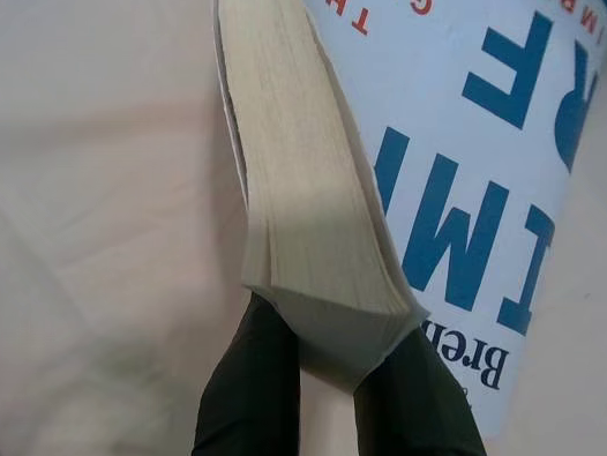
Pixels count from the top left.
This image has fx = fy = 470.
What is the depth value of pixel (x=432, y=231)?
124 millimetres

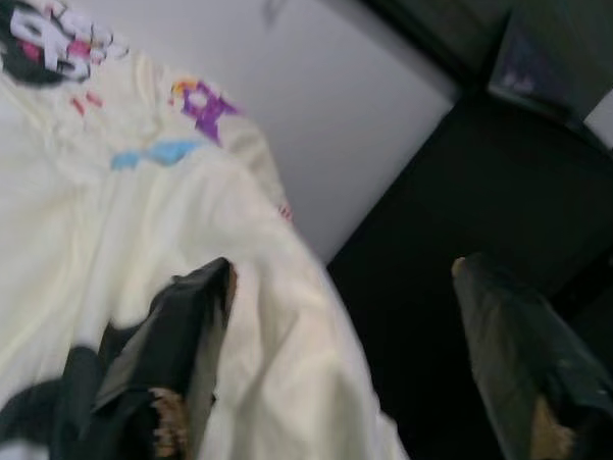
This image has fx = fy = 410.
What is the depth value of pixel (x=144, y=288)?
198 millimetres

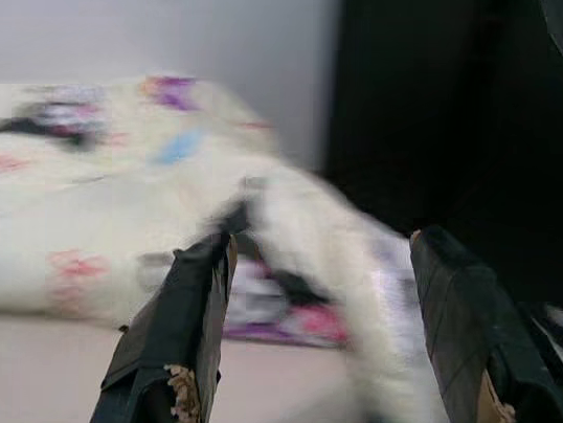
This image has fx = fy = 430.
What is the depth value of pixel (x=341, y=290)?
481 millimetres

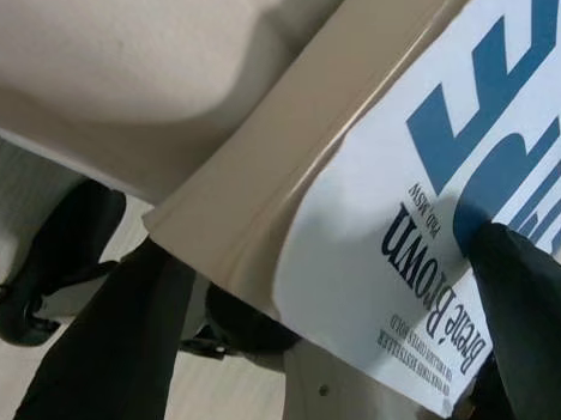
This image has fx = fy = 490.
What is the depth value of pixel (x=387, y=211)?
82 millimetres

